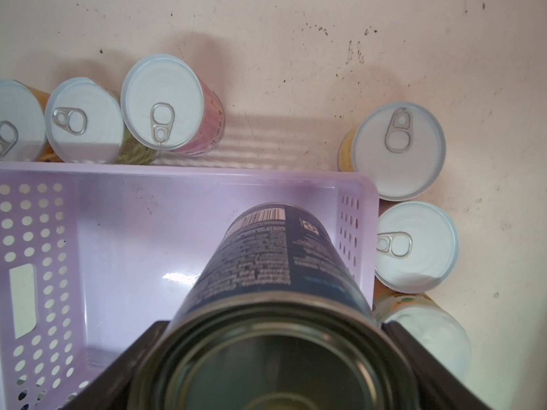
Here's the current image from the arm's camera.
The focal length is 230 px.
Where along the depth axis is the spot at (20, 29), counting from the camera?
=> 274 mm or so.
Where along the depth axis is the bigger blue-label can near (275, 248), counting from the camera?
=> 89 mm or so.
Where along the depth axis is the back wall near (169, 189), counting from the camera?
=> 274 mm or so.
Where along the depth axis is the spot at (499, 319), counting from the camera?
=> 249 mm or so.
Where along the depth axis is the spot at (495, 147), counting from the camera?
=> 232 mm or so.
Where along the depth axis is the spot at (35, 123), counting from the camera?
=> 221 mm or so.
